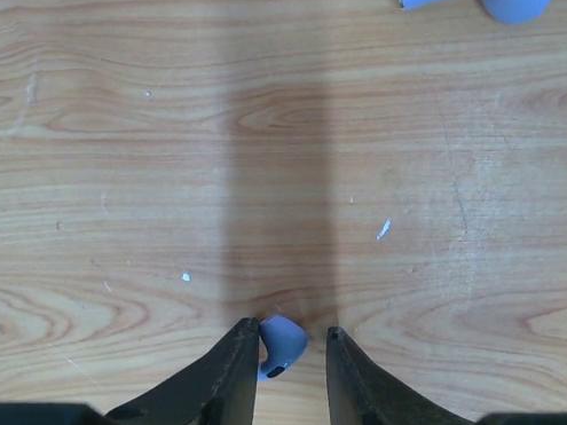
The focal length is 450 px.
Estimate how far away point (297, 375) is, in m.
0.16
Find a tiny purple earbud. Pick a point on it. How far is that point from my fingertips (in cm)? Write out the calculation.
Where the fingertips would meet: at (288, 331), depth ≈ 14.9 cm
Tiny purple earbud: at (285, 339), depth ≈ 14.8 cm
Ahead = object depth - fingertip depth = 14.8 - 14.9 = -0.1 cm
Right of the fingertips ≈ -0.1 cm
Down from the fingertips ≈ 0.3 cm
Straight-line distance = sqrt(ahead^2 + right^2 + down^2) = sqrt((-0.1)^2 + (-0.1)^2 + 0.3^2) = 0.3 cm
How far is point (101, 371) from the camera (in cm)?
16.7
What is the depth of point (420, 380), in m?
0.16
